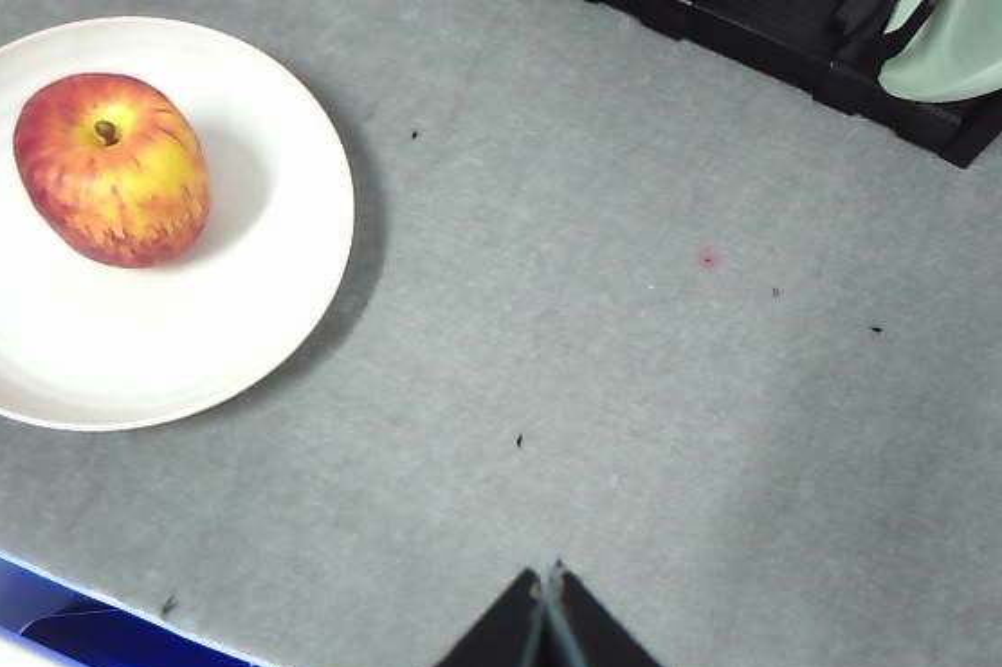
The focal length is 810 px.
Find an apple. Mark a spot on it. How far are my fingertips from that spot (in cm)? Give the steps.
Where the fingertips would meet: at (554, 587), depth ≈ 13.4 cm
Apple: at (110, 161), depth ≈ 31.4 cm
Forward = object depth - fingertip depth = 31.4 - 13.4 = 18.0 cm
Right of the fingertips ≈ -17.1 cm
Down from the fingertips ≈ -13.0 cm
Distance = √(forward² + right² + down²) = √(18.0² + (-17.1)² + (-13.0)²) = 28.0 cm
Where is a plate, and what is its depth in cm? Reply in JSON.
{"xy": [81, 343], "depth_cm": 35.9}
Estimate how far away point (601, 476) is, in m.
0.37
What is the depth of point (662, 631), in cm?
35.8
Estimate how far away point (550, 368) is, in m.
0.38
